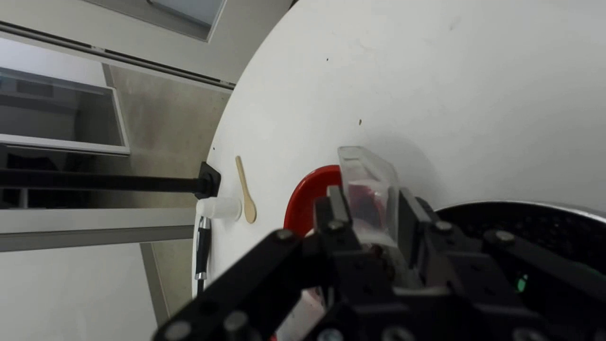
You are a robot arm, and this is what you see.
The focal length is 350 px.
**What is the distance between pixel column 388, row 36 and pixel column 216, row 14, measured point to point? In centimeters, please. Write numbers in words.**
one hundred forty-six centimetres

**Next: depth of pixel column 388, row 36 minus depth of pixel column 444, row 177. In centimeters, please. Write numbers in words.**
six centimetres

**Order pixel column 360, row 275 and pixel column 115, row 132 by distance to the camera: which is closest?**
pixel column 360, row 275

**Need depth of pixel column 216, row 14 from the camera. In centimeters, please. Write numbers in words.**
one hundred sixty-five centimetres

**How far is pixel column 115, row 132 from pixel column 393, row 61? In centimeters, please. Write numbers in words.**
three hundred seventy centimetres

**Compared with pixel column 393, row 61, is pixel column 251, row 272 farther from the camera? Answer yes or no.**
no

